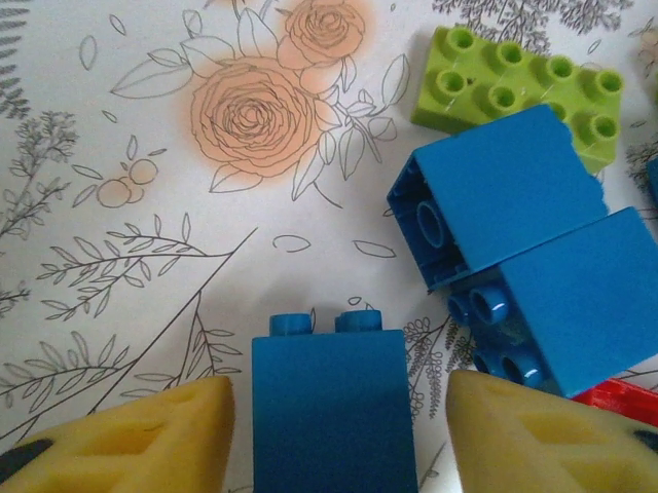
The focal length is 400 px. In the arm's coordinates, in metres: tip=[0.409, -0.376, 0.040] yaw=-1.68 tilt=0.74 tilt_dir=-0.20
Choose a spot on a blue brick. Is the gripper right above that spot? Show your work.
Blue brick: at (331, 411)
Spot straight below the gripper: (340, 393)
Error right in the image ≈ -0.003 m
Error up in the image ≈ -0.002 m
Image right, in the arm's axes = (cos(yaw), sin(yaw)) = (cos(-1.68), sin(-1.68)) = (-0.109, -0.994)
Image up, in the arm's axes = (-sin(yaw), cos(yaw)) = (0.994, -0.109)
Move = error right × image right + error up × image up = -0.003 × (-0.109, -0.994) + (-0.002) × (0.994, -0.109) = (-0.002, 0.003) m
New position = tip + move = (0.409, -0.376) + (-0.002, 0.003) = (0.407, -0.373) m
Distance to move = √((-0.002)² + 0.003²) = 0.004 m
Lined up (within 0.02 m)? 0.004 < 0.02, so yes
